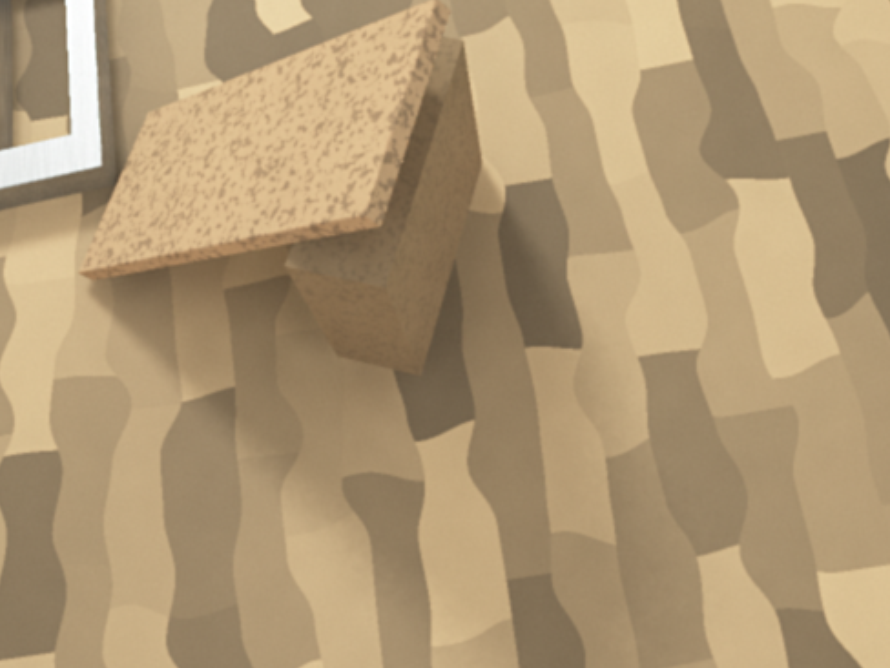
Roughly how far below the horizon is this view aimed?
~68°
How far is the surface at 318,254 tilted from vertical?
~90°
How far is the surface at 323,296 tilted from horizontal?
~90°
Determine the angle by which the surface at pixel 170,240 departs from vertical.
~52°
